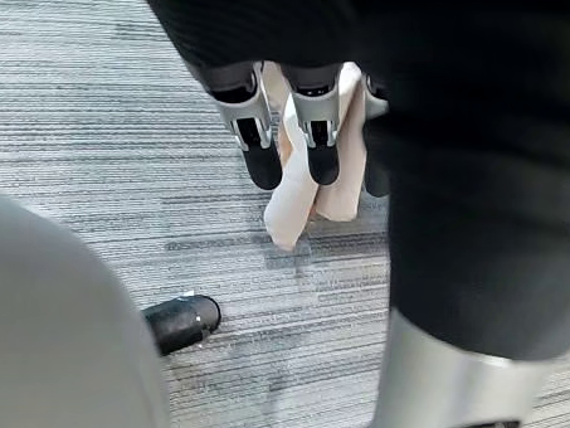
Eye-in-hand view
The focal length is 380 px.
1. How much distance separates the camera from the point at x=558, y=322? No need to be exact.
Maybe 0.06 m.
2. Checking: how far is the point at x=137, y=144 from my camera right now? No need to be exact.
0.58 m, roughly.
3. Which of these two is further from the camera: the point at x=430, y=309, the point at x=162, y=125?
Probably the point at x=162, y=125.
